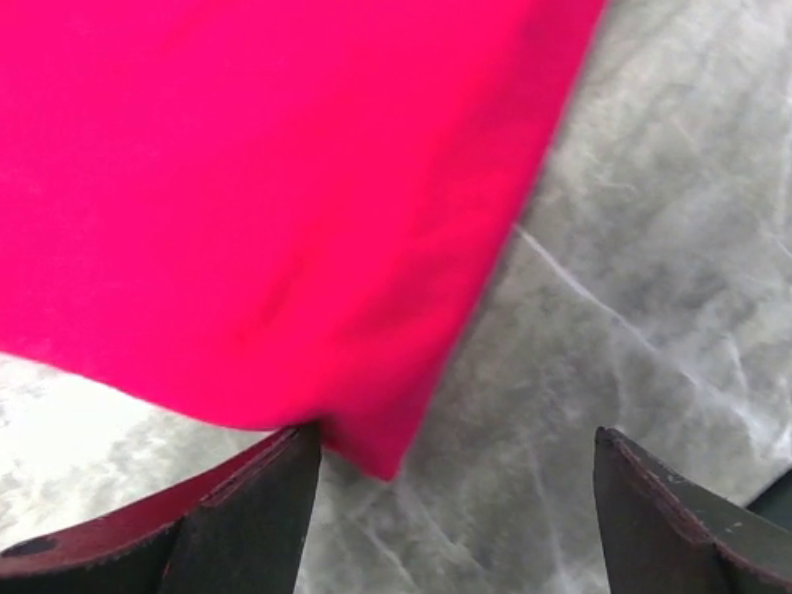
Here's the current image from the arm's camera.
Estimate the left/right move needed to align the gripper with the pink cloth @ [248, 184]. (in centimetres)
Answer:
4.6 cm to the left.
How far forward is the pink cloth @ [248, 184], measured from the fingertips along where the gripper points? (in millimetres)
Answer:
Approximately 37 mm.
